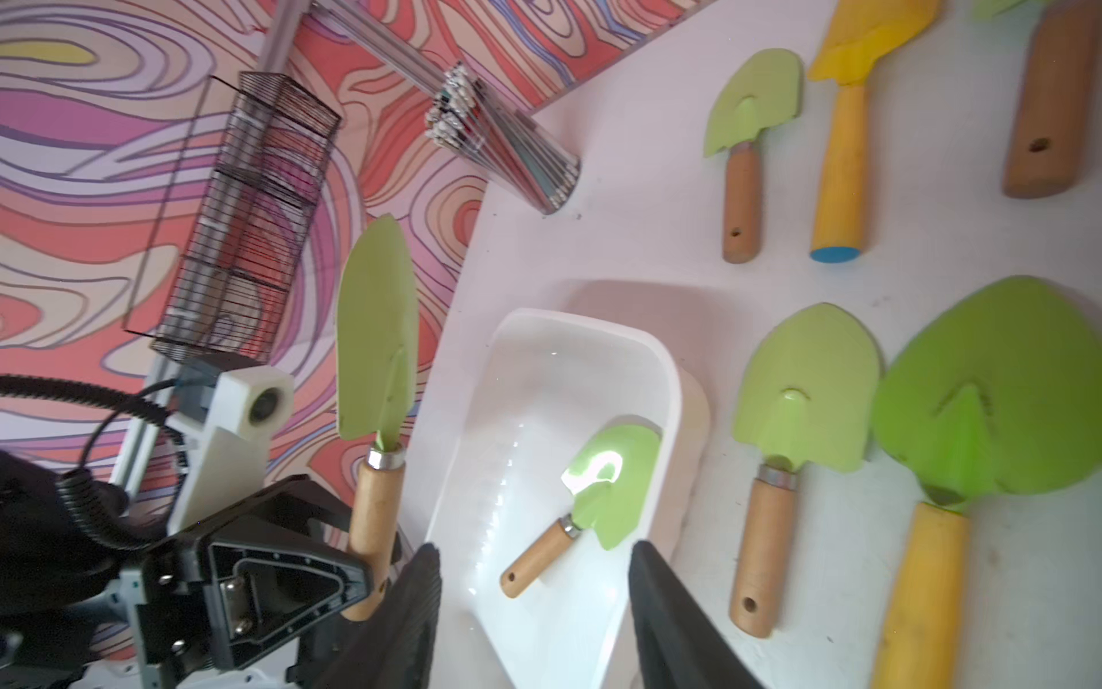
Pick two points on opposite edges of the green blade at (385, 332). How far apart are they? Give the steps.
Physical size ≈ 4.1 cm
Opposite edges: (336, 332), (418, 332)
Size in the image = 418 - 336 = 82 px
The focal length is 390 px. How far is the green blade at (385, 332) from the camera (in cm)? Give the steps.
Distance = focal length · physical size / size in the image = 390 · 4.1 / 82 = 19.5 cm
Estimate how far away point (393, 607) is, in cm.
7.2
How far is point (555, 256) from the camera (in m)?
0.502
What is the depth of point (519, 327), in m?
0.405
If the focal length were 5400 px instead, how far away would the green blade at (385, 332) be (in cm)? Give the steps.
Distance = focal length · physical size / size in the image = 5400 · 4.1 / 82 = 270.0 cm
